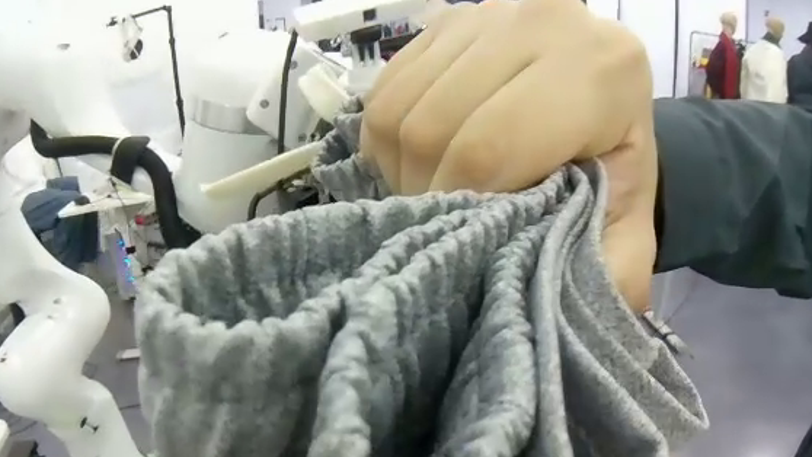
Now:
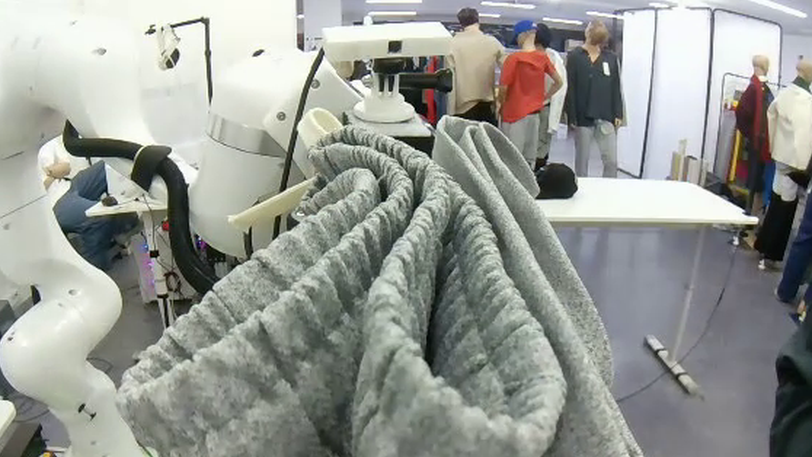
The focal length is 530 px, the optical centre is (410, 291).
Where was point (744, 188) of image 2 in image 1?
hidden
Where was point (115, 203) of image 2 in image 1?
[87, 201]
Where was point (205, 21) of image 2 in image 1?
[168, 8]
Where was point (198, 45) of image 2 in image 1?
[162, 34]
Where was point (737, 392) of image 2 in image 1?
[725, 348]
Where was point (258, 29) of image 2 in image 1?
[220, 13]
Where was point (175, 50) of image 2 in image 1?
[138, 40]
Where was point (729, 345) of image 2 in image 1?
[714, 302]
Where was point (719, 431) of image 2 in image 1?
[712, 388]
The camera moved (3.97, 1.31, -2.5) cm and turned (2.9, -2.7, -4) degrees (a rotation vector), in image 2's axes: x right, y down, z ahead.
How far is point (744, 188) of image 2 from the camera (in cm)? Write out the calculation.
Same point in image 1: hidden, so can't triangulate
Depth ≈ 370.9 cm
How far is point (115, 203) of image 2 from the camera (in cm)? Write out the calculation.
Same point in image 1: (87, 201)
Lens distortion: too large to triangulate
Depth ≈ 205.7 cm
